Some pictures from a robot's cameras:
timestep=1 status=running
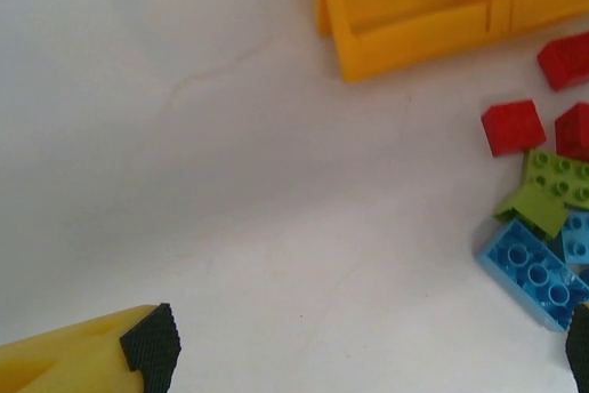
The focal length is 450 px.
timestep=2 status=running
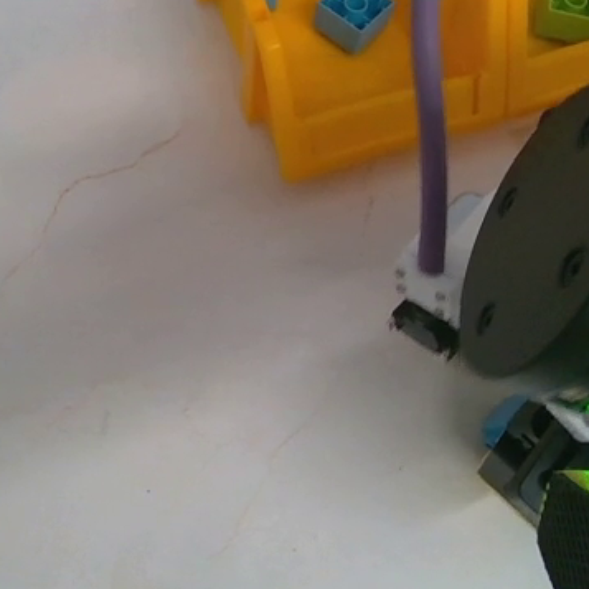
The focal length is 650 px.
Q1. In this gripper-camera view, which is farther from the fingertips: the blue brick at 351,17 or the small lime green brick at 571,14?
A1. The small lime green brick.

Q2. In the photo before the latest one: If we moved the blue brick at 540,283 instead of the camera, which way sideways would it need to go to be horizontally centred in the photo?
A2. Left.

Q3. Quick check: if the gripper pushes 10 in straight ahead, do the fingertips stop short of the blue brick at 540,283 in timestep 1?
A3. No.

